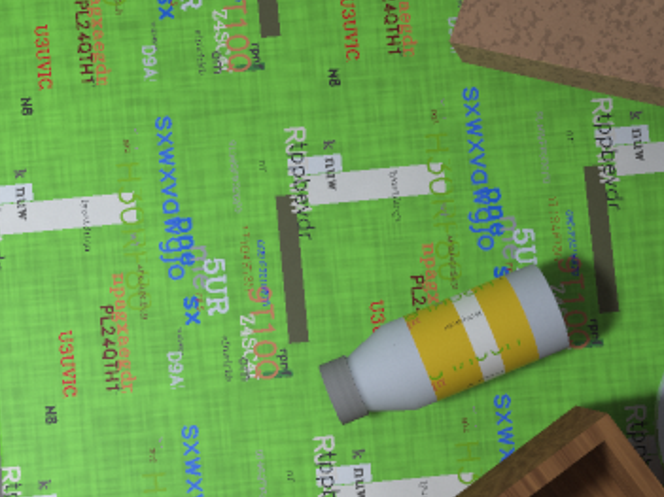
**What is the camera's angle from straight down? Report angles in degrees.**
approx. 7 degrees

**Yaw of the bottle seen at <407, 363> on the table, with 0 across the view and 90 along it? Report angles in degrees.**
approx. 22 degrees

